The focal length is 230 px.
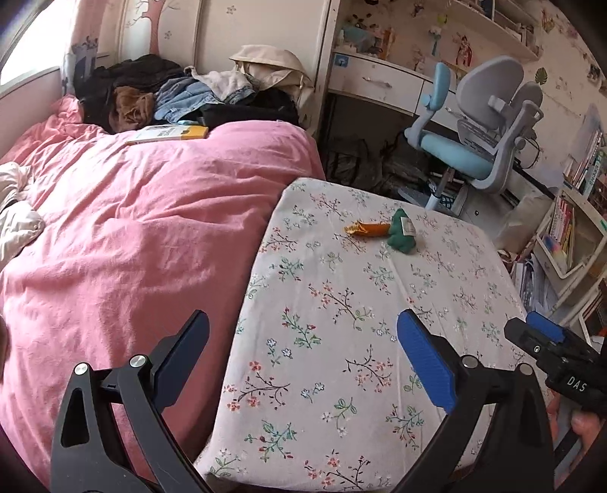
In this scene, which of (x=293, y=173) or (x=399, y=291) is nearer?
(x=399, y=291)

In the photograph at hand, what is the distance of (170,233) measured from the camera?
0.249m

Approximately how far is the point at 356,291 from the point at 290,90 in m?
0.839

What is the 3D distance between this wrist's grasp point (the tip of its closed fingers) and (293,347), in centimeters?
10.6

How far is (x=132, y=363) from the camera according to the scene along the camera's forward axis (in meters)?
0.061

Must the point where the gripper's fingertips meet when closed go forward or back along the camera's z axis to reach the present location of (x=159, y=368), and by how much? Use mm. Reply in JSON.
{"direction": "back", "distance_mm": 67}

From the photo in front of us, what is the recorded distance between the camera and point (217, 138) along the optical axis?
486 mm

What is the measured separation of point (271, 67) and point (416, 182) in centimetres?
104.3

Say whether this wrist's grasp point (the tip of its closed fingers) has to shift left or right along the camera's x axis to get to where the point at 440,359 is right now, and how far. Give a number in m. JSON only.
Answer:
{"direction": "right", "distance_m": 0.053}

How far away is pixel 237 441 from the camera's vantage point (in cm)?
13.6

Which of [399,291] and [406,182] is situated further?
[406,182]

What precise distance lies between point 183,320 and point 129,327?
5.8cm

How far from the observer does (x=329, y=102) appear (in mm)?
991

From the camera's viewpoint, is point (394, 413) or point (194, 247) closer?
point (394, 413)

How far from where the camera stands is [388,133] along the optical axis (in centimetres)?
133.5

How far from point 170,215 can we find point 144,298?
0.129m

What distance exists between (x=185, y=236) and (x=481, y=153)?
34.85 inches

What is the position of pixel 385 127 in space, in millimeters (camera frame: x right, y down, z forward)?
(548, -781, 1319)

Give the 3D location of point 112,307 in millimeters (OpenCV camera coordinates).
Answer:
(-181, 58, 164)

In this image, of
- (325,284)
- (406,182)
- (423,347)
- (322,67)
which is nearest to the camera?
(423,347)

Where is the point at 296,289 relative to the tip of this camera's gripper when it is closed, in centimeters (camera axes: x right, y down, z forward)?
(-0.6, 1.5, 13.8)

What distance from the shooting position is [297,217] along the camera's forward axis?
1.213ft

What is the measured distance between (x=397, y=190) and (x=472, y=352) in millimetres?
1153

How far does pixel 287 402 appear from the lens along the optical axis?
17.1 centimetres

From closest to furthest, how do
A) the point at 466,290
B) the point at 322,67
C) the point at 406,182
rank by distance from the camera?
the point at 466,290, the point at 322,67, the point at 406,182

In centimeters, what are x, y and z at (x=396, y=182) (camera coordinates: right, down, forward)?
(55.9, -38.2, 126.4)

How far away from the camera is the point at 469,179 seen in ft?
2.103
